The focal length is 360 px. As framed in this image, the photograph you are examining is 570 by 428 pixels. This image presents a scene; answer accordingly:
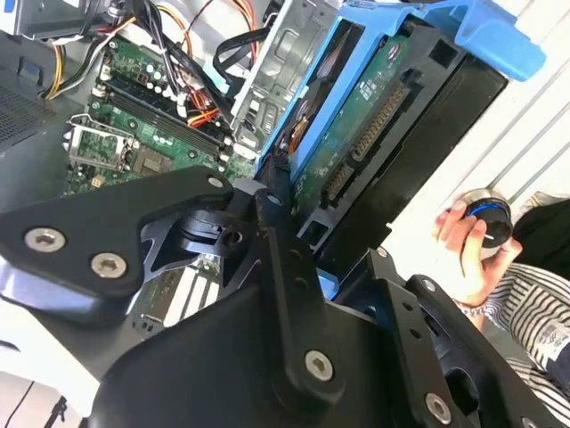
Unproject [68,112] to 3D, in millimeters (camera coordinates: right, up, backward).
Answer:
(-237, 110, -386)

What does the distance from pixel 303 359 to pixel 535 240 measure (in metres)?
0.800

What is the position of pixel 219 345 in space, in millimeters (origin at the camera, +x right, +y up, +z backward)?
(-12, -24, -65)

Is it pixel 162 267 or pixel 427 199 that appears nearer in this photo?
pixel 162 267

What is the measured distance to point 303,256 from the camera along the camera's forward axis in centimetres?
9.1

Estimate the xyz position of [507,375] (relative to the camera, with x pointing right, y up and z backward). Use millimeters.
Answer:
(57, -41, -88)

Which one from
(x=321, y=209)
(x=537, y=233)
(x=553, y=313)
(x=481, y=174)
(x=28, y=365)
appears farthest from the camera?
(x=537, y=233)

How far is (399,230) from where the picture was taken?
0.498 m

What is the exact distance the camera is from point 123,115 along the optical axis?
1.326 feet

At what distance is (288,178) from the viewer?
14.6 cm

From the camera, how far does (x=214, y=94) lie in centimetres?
32.7

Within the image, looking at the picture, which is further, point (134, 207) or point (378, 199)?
point (378, 199)

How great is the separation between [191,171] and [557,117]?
472 mm

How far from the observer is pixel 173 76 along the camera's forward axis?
0.332 meters

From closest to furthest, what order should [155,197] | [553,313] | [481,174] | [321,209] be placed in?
1. [155,197]
2. [321,209]
3. [481,174]
4. [553,313]

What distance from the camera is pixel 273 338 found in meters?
0.067

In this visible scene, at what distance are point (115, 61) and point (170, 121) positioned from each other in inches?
3.28

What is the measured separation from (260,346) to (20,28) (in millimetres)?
282

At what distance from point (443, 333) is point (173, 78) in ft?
1.050

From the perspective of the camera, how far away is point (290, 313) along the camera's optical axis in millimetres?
70

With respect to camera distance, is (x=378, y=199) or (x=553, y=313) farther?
(x=553, y=313)

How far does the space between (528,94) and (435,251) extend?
0.710 ft

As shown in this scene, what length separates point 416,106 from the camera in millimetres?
96
